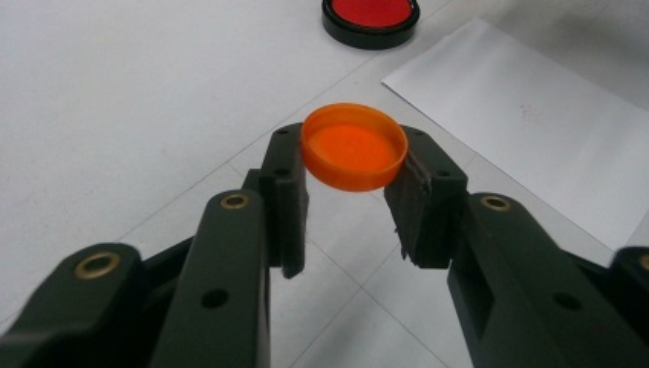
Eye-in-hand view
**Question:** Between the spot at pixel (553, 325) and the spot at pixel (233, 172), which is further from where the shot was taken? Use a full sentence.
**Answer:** Of the spot at pixel (233, 172) and the spot at pixel (553, 325), the one farther from the camera is the spot at pixel (233, 172).

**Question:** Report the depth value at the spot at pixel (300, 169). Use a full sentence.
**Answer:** Looking through the camera, the spot at pixel (300, 169) is about 3.7in away.

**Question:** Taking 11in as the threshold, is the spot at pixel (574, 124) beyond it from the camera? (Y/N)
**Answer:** N

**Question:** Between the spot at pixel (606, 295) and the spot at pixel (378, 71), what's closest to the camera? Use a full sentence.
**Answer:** In the comparison between the spot at pixel (606, 295) and the spot at pixel (378, 71), the closer to the camera is the spot at pixel (606, 295).

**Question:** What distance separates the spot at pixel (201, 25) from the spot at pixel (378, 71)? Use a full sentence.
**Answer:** Going straight from the spot at pixel (201, 25) to the spot at pixel (378, 71) covers 5.1in.

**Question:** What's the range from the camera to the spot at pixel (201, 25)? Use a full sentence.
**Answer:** Seen from the camera, the spot at pixel (201, 25) lies at a depth of 9.2in.

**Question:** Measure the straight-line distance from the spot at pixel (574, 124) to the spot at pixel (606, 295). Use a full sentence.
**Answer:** distance from the spot at pixel (574, 124) to the spot at pixel (606, 295) is roughly 6.6in

